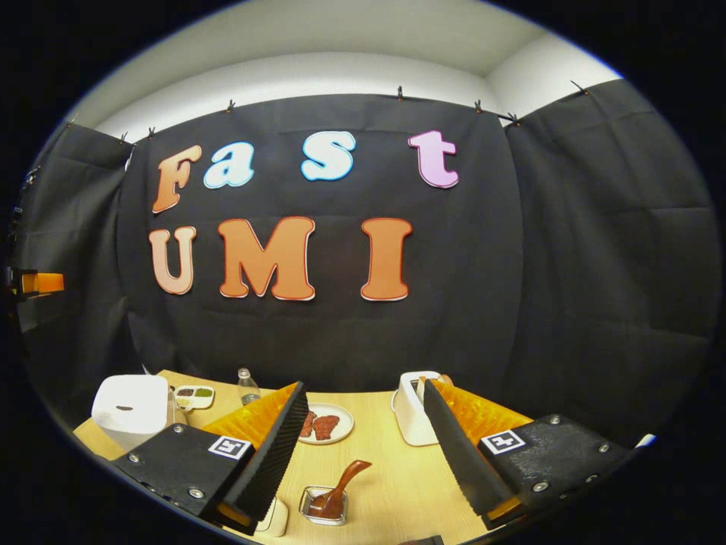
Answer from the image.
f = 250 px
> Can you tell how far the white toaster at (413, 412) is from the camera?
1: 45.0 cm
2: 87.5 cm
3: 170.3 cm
1
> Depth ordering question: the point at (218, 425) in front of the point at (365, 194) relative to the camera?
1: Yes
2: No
1
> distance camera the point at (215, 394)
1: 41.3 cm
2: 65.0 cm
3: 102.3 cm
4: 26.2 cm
2
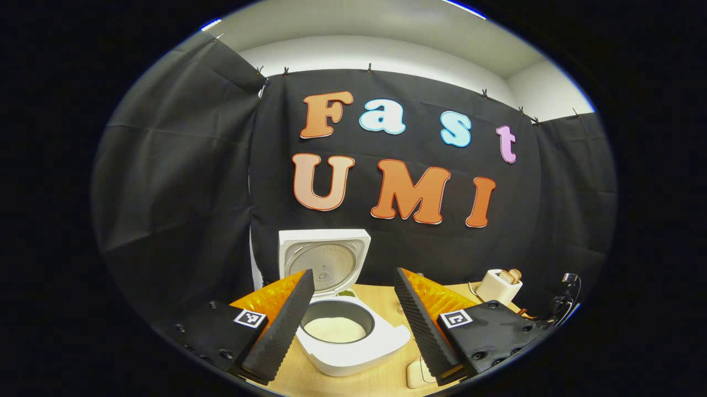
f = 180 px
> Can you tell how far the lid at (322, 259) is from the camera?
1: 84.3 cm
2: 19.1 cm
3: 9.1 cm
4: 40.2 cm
4
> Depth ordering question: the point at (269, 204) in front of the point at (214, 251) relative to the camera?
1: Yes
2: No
2
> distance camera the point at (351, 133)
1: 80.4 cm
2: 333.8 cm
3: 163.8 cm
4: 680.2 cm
1
